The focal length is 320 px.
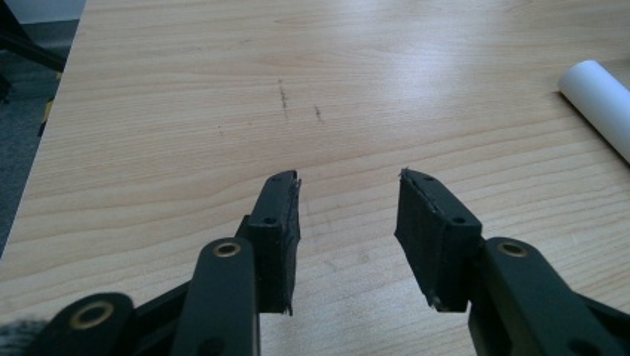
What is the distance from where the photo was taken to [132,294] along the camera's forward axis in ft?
0.460

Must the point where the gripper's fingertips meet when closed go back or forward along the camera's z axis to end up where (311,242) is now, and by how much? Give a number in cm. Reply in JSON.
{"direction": "forward", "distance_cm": 4.5}

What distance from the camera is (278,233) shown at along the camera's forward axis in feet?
0.245

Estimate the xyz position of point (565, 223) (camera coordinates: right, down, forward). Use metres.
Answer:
(0.134, 0.024, 0.170)

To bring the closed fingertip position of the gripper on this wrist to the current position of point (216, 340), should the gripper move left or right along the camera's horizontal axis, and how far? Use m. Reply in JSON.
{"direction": "left", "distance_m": 0.026}

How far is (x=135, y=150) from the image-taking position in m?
0.187

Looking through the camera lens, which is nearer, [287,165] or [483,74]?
[287,165]

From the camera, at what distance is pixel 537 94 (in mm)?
232

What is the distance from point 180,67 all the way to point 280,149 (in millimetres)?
109

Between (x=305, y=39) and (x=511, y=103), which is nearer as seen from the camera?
(x=511, y=103)

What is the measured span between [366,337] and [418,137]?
4.84 inches

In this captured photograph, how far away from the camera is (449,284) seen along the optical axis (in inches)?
3.08

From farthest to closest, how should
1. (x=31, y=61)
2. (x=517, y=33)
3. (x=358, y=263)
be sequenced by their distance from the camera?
1. (x=31, y=61)
2. (x=517, y=33)
3. (x=358, y=263)

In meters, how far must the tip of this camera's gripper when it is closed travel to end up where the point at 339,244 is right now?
0.053

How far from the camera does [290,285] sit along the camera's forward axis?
8.3cm

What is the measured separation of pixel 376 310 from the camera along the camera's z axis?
0.140 metres

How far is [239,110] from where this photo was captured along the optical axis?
0.690 feet

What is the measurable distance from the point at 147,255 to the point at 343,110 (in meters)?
0.142

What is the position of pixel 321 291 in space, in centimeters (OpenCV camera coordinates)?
(0.4, 5.1, 14.4)

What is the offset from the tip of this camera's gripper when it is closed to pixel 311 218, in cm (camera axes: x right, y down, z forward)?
(-1.2, 1.5, 5.3)

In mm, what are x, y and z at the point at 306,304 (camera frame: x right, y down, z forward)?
(-3, 56, 141)

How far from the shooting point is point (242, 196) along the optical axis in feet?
0.565

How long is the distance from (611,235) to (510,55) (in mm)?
158

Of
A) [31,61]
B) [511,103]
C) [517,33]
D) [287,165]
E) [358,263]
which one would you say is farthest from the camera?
[31,61]

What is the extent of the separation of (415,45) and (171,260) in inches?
9.36

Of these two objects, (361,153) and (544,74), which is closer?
(361,153)

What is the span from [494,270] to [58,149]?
0.225 m
